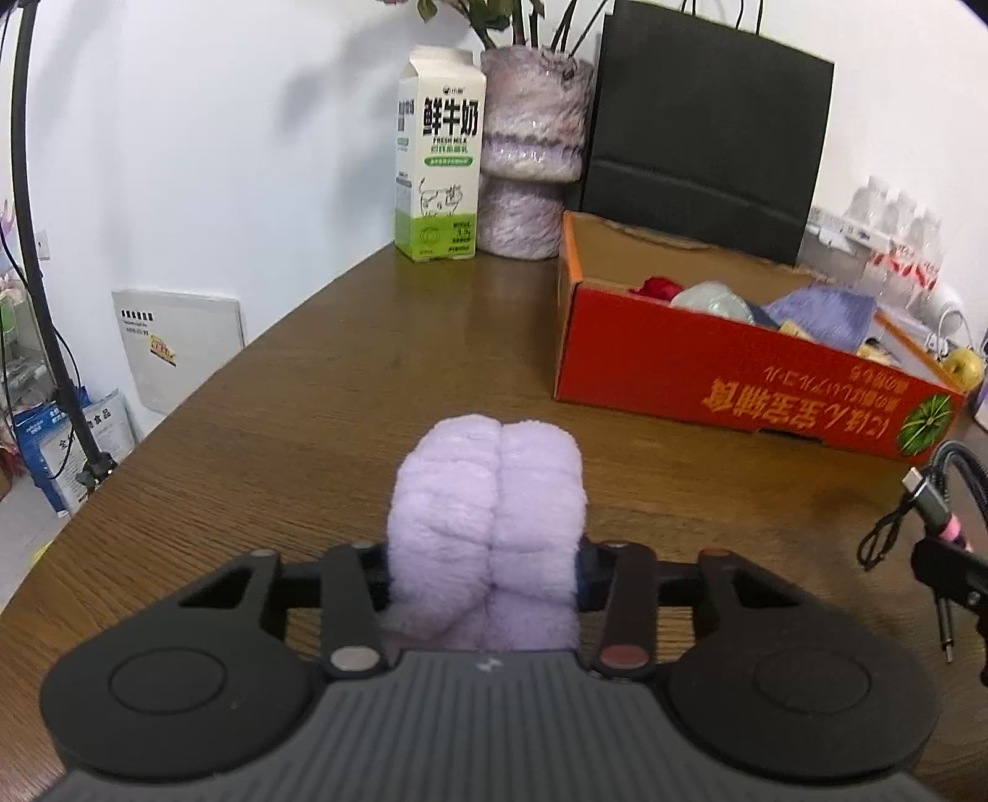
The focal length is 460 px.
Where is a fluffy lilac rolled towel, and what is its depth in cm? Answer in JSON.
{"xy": [488, 525], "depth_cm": 11.2}
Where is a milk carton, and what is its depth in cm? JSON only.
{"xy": [439, 153], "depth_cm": 40.9}
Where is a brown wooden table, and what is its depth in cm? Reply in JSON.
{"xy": [346, 369], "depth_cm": 27.8}
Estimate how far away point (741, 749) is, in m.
0.04
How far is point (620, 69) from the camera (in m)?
0.37
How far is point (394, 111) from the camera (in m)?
0.53
